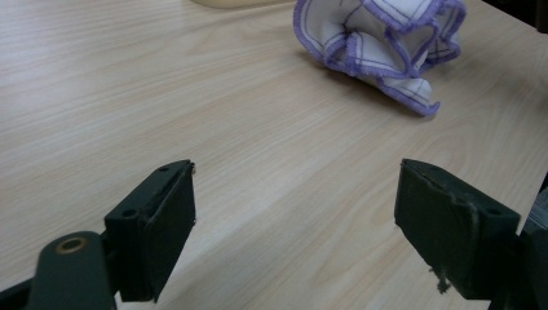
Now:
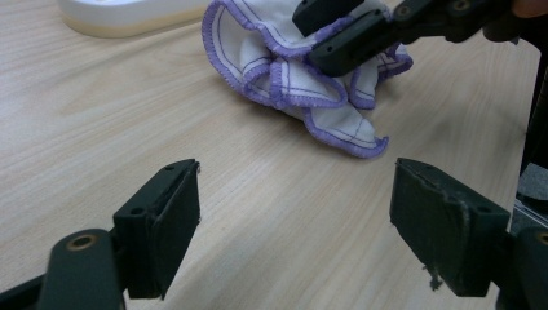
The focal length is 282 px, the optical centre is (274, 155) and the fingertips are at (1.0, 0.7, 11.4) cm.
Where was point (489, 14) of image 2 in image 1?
out of view
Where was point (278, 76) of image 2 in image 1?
[353, 49]
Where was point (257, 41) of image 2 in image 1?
[336, 19]
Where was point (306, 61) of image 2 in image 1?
[388, 32]
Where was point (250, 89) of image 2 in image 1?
[330, 61]
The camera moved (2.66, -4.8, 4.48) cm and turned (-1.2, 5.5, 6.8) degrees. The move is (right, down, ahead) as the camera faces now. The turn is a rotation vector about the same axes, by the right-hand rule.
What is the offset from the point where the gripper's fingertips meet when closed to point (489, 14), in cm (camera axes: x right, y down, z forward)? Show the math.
Same point in image 1: out of view, so can't triangulate
Depth ≈ 13.3 cm
Right of the camera ≈ 10.3 cm
Down from the camera ≈ -6.7 cm
Offset = (right, down, depth) - fingertips = (10.3, -6.7, 13.3) - (1.0, 0.7, 11.4) = (9.3, -7.4, 1.9) cm
If I closed now, would that point be between the fingertips? no
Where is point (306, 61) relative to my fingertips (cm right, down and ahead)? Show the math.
Same point in image 1: (388, 32)
Lens distortion: small
With the camera's turn undone = (388, 32) rotated by (1.2, -5.5, -6.8) degrees = (343, 18)
Shift in y = 18 - 61 = -43 px
Pixels from centre = 18 - 155 = -137 px
Depth = (focal length × move down - pixels from centre × move ahead) / shift = (282 × (-4.8) - (-137) × 4.48) / (-43) = (-1353.6 - (-613.76)) / (-43) = -739.84 / (-43) = 17.2 cm
Right of the camera = (x - centre x) × depth / focal length = (306 - 274) × 17.2 / 282 = 2.0 cm
Down from the camera = (y - centre y) × depth / focal length = (61 - 155) × 17.2 / 282 = -5.7 cm
Offset = (right, down, depth) - fingertips = (2.0, -5.7, 17.2) - (1.0, 0.7, 11.4) = (1.0, -6.4, 5.8) cm
If I closed now, would that point be between the fingertips? no
